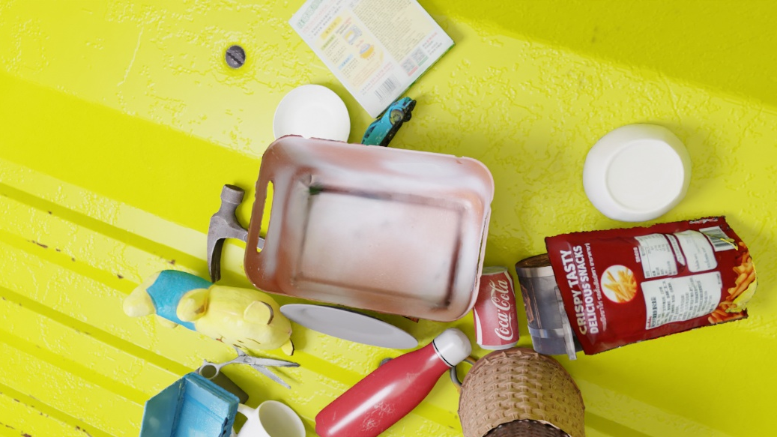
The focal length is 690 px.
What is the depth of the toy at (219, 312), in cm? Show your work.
Edges: (125, 298), (293, 343)
Physical size ≈ 23.5 cm
Size in the image = √((293 − 125)² + (343 − 298)²) = 174 px
Distance from the camera = focal length × physical size / size in the image = 690 × 23.5 / 174 = 93.2 cm
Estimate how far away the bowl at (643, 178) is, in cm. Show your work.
Edges: (582, 172), (691, 172)
Physical size ≈ 12.3 cm
Size in the image = 691 − 582 = 109 px
Distance from the camera = focal length × physical size / size in the image = 690 × 12.3 / 109 = 77.9 cm
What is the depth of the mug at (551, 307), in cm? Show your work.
Edges: (533, 255), (570, 359)
Physical size ≈ 12.9 cm
Size in the image = √((570 − 533)² + (359 − 255)²) = 110 px
Distance from the camera = focal length × physical size / size in the image = 690 × 12.9 / 110 = 80.9 cm
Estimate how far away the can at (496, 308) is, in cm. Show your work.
Edges: (490, 266), (499, 350)
Physical size ≈ 10.5 cm
Size in the image = √((499 − 490)² + (350 − 266)²) = 84 px
Distance from the camera = focal length × physical size / size in the image = 690 × 10.5 / 84 = 86.2 cm
